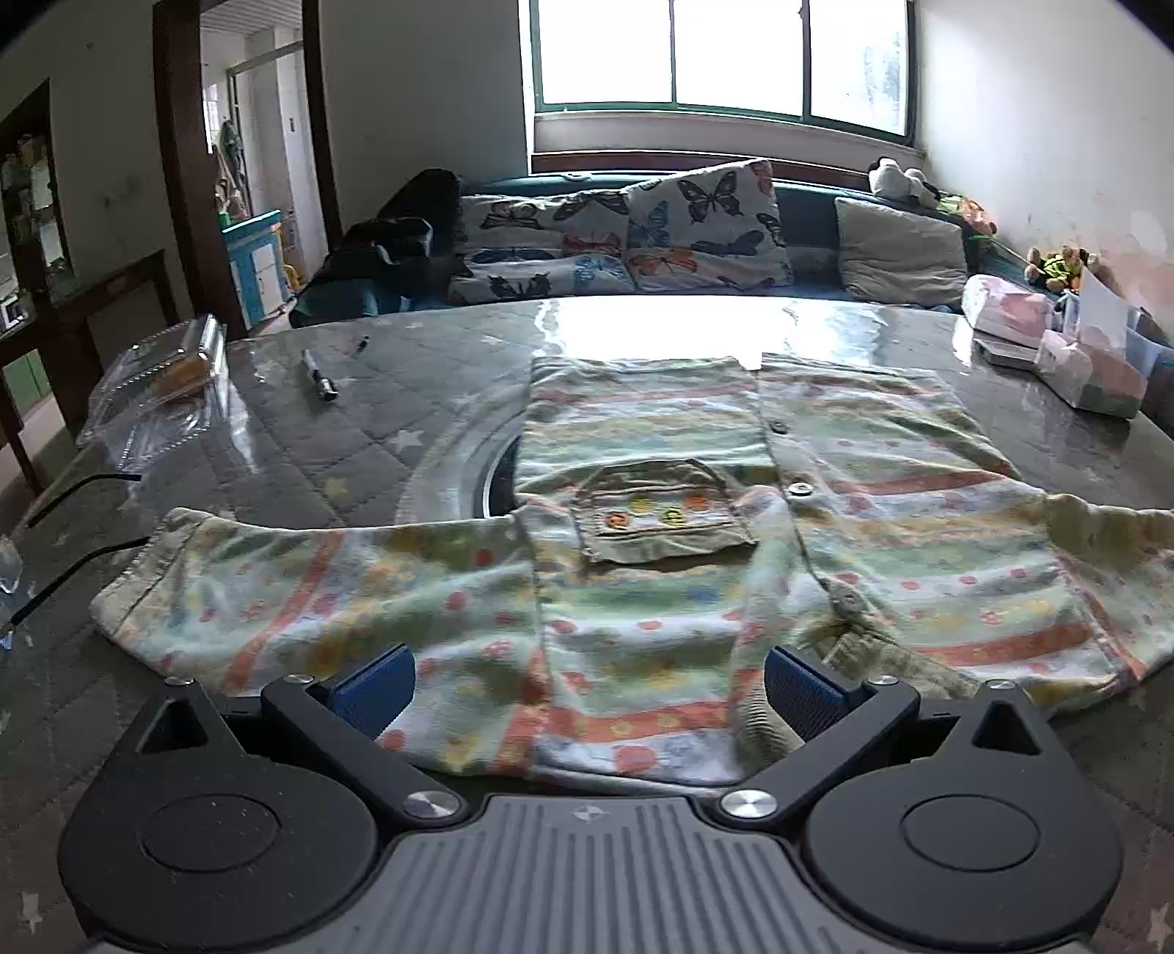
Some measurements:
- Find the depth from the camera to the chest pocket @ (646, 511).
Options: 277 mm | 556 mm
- 277 mm
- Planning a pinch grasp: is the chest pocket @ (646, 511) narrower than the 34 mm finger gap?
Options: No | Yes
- No
